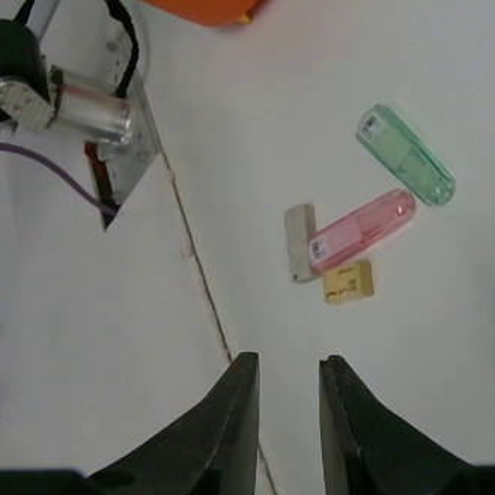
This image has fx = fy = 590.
Horizontally, the pink marker at 342,239 is offset from the gripper to the right.
Compared with the jaws, the mint-green marker at 385,134 is off to the right.
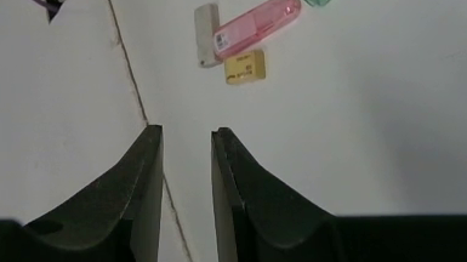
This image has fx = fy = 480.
Horizontally, the yellow eraser at 246,67 is offset from the gripper to the right.
Compared with the jaws, the pink marker at 246,30 is off to the right.
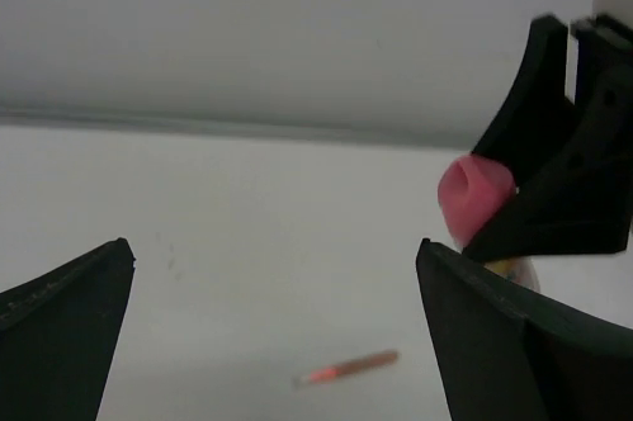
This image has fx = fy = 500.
Horizontally, the pink cap at 477,184 is offset from the gripper to the right.
